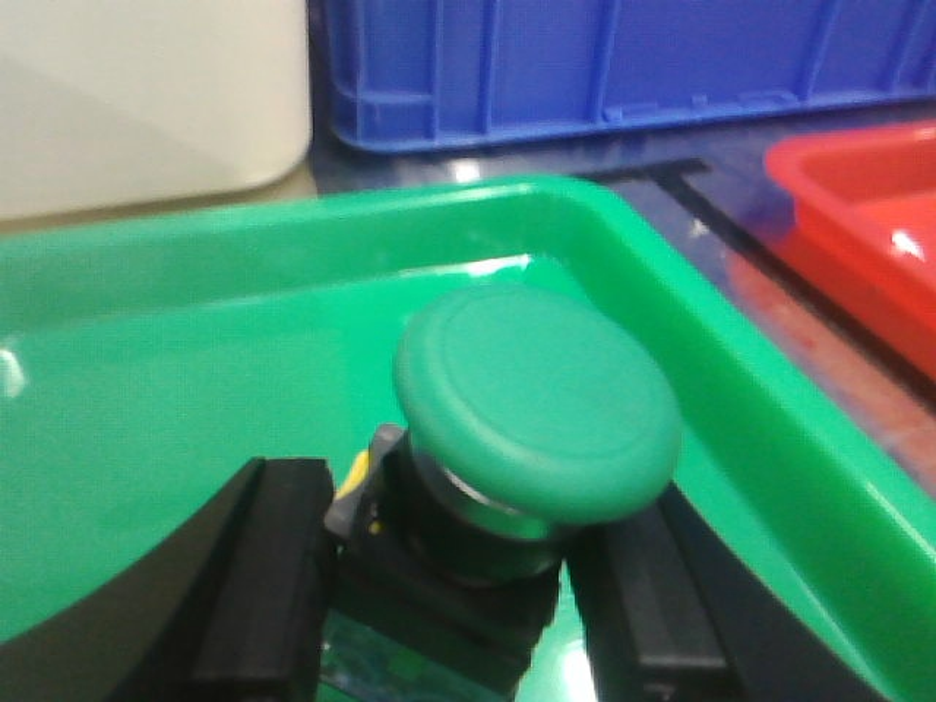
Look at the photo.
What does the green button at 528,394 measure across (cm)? 3.6 centimetres
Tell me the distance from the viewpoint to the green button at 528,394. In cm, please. 8.5 centimetres
